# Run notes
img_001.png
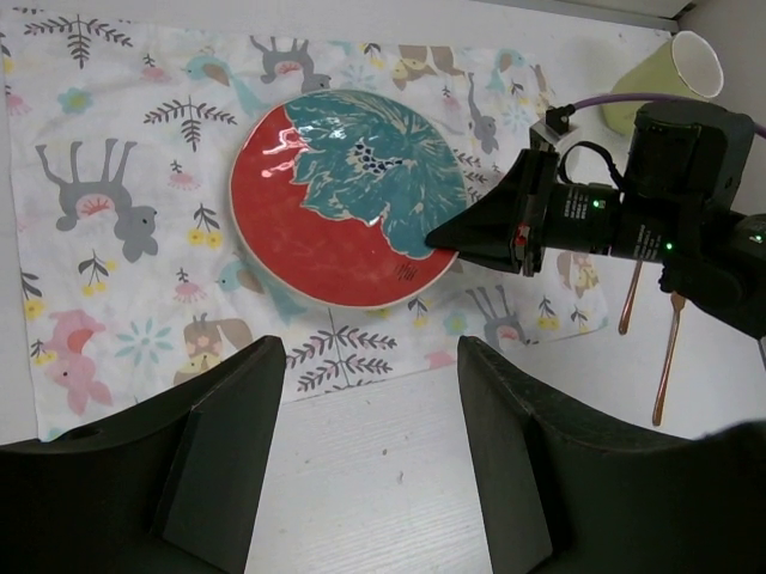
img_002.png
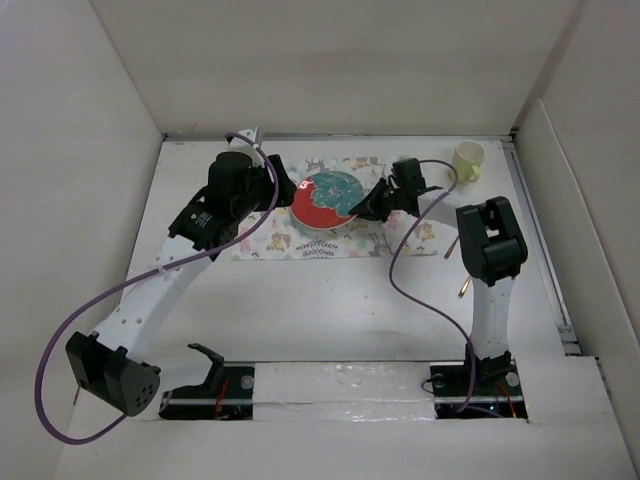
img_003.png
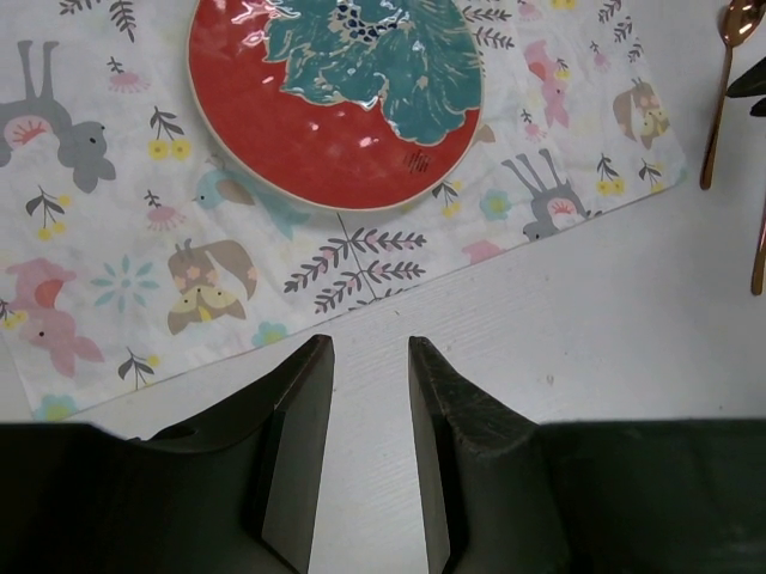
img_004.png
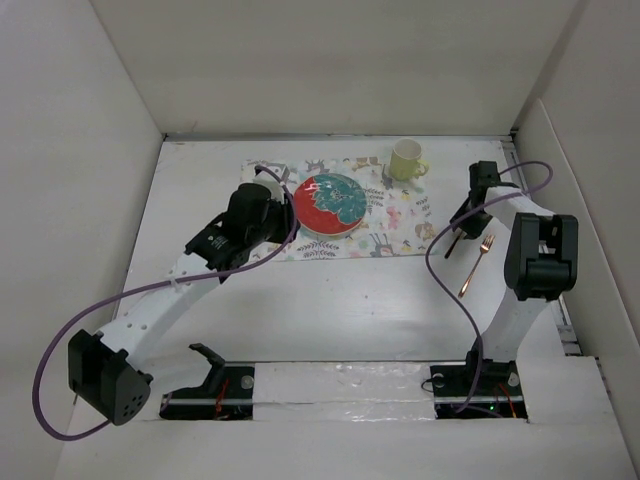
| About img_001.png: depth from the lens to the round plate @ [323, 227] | 16.9 inches |
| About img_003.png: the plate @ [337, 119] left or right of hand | left |
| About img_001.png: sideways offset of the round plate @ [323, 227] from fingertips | left 2.0 inches |
